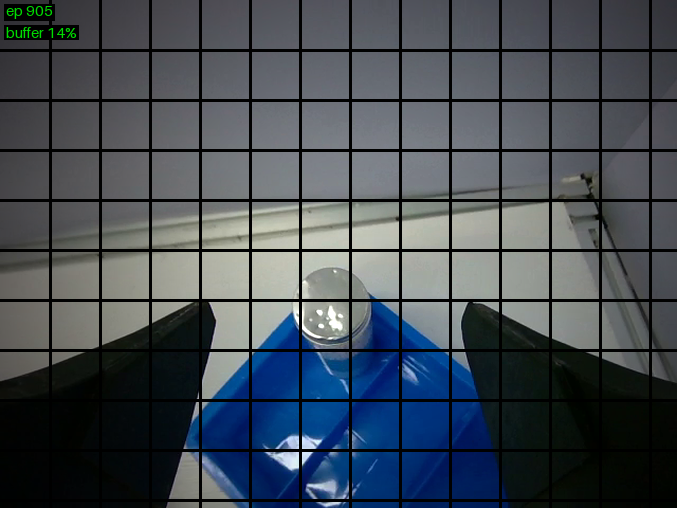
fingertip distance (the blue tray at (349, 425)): 12 inches
